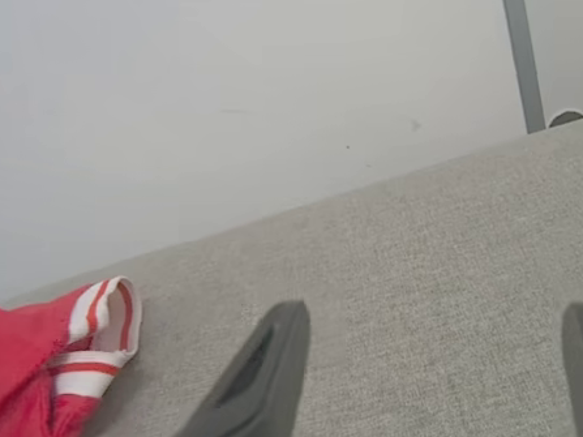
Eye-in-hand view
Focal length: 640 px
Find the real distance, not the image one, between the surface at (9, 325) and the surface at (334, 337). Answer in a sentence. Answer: The Euclidean distance from the surface at (9, 325) to the surface at (334, 337) measures 4.8 inches.
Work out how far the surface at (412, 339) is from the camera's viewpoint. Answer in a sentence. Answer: The surface at (412, 339) lies at roughly 9.5 inches from the camera.
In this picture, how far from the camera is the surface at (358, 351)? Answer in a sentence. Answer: From the viewpoint of this photo, the surface at (358, 351) is 9.7 inches away.
